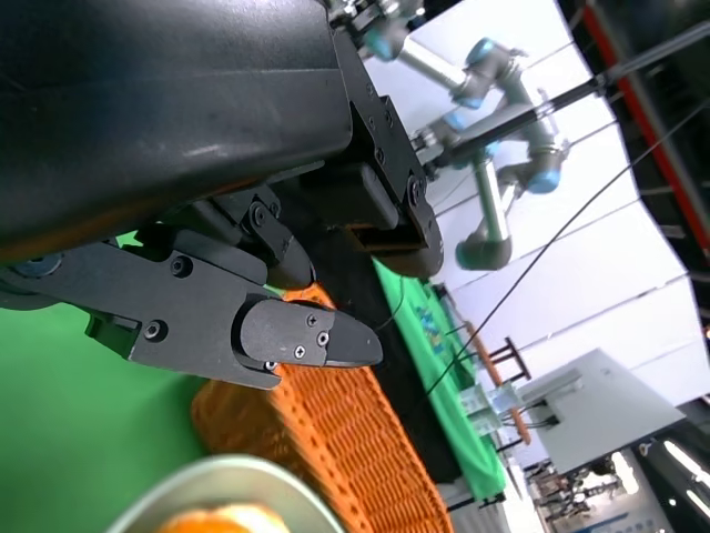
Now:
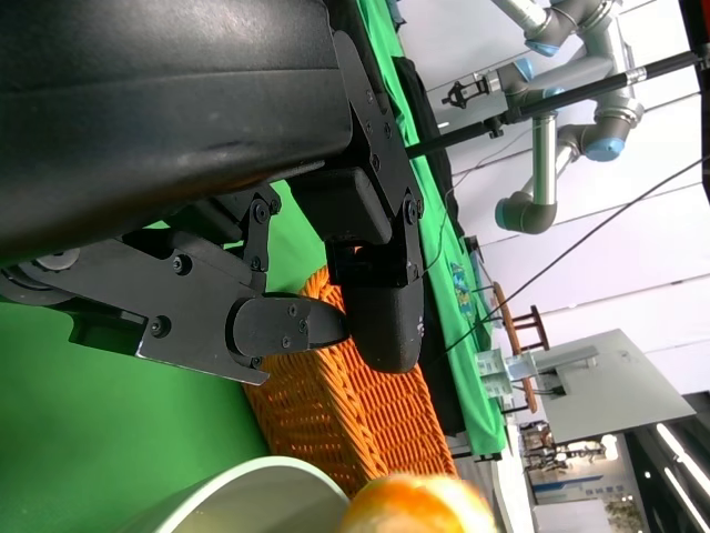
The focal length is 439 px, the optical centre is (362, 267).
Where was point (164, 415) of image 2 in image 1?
[111, 466]
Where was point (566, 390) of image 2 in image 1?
[559, 418]
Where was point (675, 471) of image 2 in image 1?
[697, 492]
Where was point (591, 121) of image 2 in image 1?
[526, 159]
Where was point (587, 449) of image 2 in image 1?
[604, 484]
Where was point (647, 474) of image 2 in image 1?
[672, 502]
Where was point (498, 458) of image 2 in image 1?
[502, 498]
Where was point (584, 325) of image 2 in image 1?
[565, 352]
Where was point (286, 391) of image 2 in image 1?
[240, 430]
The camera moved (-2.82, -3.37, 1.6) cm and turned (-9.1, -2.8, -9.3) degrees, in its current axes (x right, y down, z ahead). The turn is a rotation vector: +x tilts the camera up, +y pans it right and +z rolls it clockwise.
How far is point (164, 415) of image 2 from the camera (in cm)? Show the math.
In image 1: (111, 466)
Lens distortion: small
Corrected for the turn = (111, 466) rotated by (9.1, 2.8, 9.3) degrees = (129, 346)
Shift in y = 346 - 415 = -69 px
Pixels from centre = 346 - 267 = 79 px
Depth = (focal length * move down - pixels from centre * move ahead) / shift = (439 * (-3.37) - 79 * 1.6) / (-69) = (-1479.43 - 126.4) / (-69) = -1605.83 / (-69) = 23.3 cm
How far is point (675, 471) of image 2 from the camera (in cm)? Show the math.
In image 1: (697, 492)
Lens distortion: small
Corrected for the turn = (697, 492) rotated by (9.1, 2.8, 9.3) degrees = (671, 466)
Shift in y = 466 - 471 = -5 px, too small to triangulate
Estimated depth: about 426.1 cm
